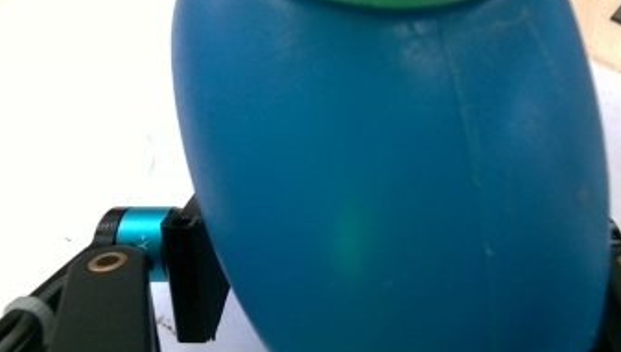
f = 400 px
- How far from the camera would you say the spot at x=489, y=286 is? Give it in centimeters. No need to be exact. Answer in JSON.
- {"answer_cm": 5}
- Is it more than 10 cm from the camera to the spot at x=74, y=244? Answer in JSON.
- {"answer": true}
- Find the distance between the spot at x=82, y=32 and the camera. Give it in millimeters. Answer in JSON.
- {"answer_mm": 292}
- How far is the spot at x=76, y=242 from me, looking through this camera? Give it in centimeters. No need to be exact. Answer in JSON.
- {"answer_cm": 21}
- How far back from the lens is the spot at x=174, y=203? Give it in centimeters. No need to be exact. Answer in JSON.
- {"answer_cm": 22}
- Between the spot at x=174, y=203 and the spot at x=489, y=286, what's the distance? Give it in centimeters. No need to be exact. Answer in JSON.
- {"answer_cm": 20}
